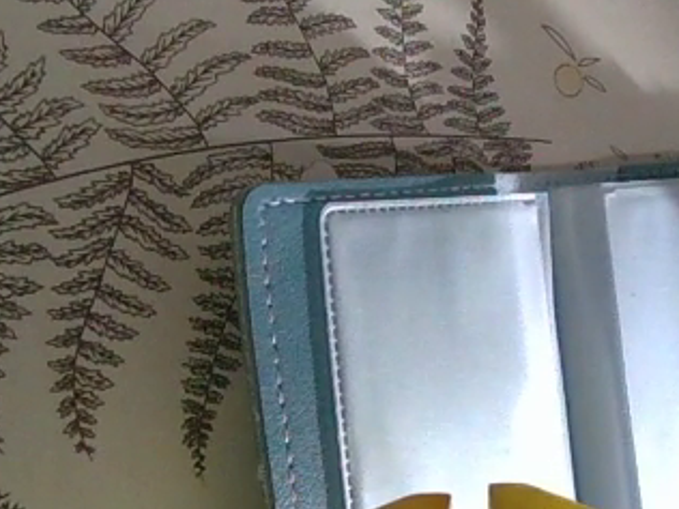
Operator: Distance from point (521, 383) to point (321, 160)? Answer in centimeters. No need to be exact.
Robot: 6 centimeters.
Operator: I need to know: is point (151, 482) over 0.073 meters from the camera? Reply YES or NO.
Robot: YES.
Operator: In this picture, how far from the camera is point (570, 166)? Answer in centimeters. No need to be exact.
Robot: 18 centimeters.
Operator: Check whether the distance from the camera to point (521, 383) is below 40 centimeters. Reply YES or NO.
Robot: YES.
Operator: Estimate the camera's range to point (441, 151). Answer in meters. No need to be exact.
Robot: 0.17 meters.
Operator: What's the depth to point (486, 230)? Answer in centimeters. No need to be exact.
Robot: 15 centimeters.
